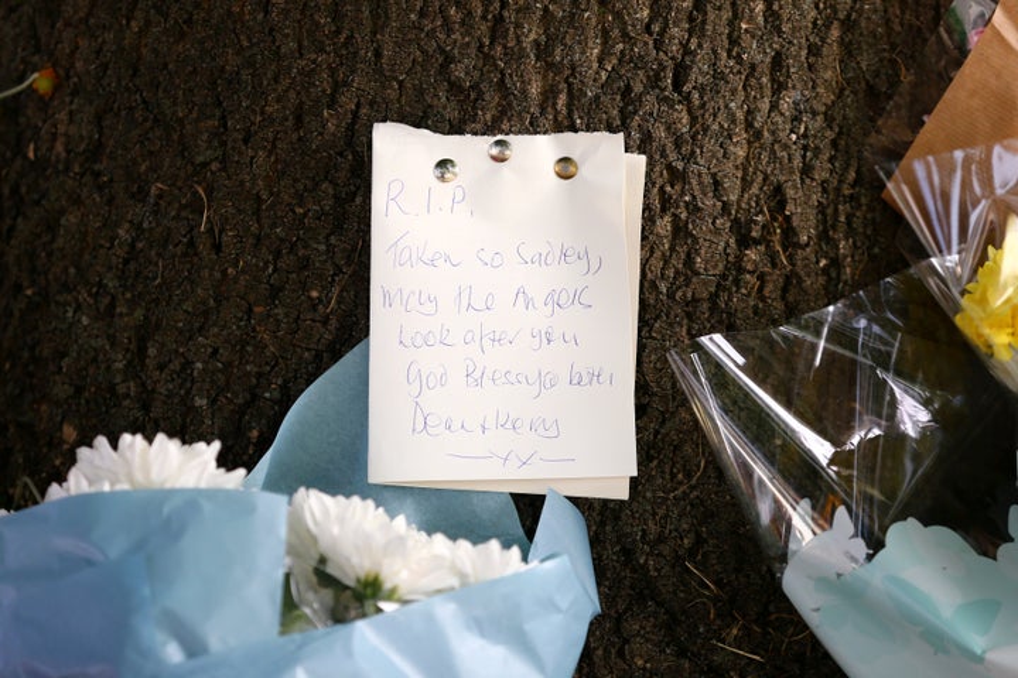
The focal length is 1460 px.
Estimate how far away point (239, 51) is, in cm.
65.5
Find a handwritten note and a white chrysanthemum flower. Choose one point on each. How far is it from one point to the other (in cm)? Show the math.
Handwritten note: pixel (502, 312), depth ≈ 64.6 cm
White chrysanthemum flower: pixel (144, 466), depth ≈ 55.4 cm
Gap in the image plane ≈ 14.8 cm
Depth gap = 64.6 - 55.4 = 9.2 cm
Total distance = √(gap in the image plane² + depth gap²) = √(14.8² + 9.2²) = 17.4 cm
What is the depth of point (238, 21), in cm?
65.6
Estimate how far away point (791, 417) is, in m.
0.627
